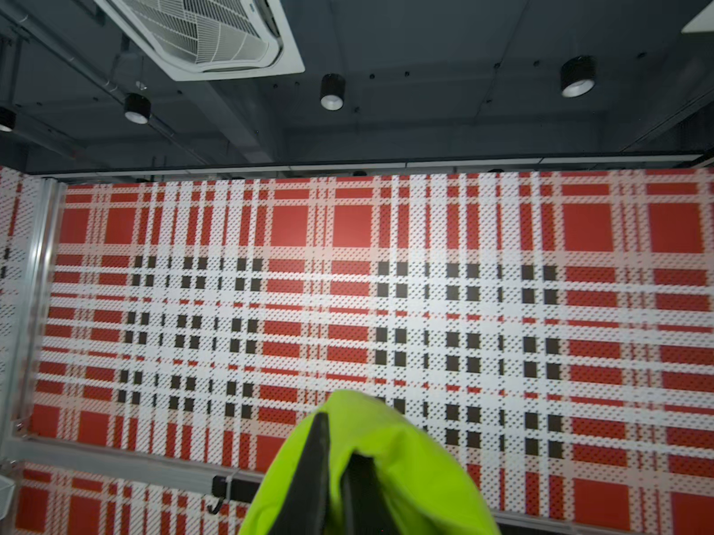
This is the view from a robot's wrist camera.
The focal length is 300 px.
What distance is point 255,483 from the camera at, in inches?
Roughly 18.2 inches.
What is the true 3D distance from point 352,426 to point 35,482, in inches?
Roughly 33.2 inches.
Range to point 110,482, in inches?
Roughly 20.7 inches.
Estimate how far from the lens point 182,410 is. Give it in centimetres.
Roughly 51.9 centimetres.
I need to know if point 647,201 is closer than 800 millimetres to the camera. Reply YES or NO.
YES.
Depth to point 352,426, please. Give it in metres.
Roughly 0.081 metres.
